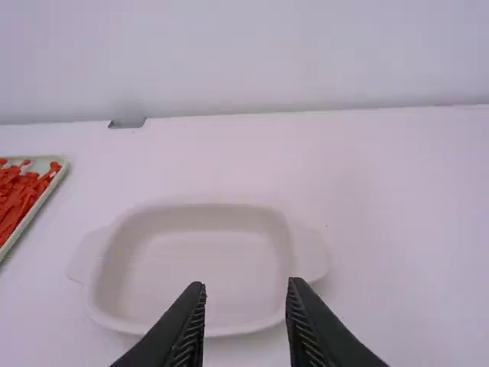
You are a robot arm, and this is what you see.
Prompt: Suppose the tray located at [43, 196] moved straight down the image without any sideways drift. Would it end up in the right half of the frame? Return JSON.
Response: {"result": "no"}

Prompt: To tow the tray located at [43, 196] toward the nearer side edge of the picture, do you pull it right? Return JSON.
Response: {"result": "no"}

